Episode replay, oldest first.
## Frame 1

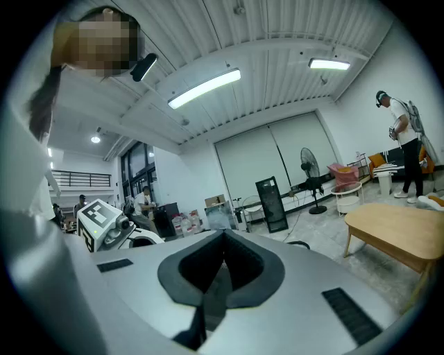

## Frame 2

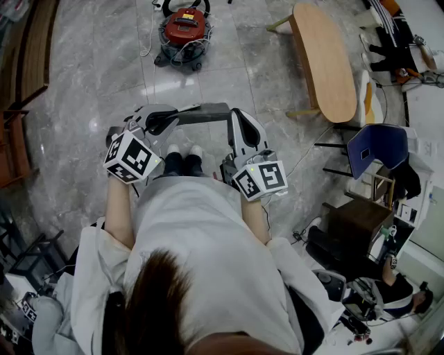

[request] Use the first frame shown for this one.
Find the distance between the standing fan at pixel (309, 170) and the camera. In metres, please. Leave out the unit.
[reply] 1.95
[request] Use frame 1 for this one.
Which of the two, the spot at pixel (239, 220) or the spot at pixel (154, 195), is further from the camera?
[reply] spot at pixel (154, 195)
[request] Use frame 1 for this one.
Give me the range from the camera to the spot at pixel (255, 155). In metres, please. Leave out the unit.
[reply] 2.95
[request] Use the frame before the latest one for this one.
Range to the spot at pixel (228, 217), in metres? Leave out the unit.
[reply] 2.32
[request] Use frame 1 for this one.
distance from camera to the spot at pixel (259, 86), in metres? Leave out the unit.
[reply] 1.79
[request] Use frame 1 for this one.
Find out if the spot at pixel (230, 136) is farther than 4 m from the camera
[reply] no
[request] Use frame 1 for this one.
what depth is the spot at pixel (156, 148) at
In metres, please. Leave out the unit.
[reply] 3.63
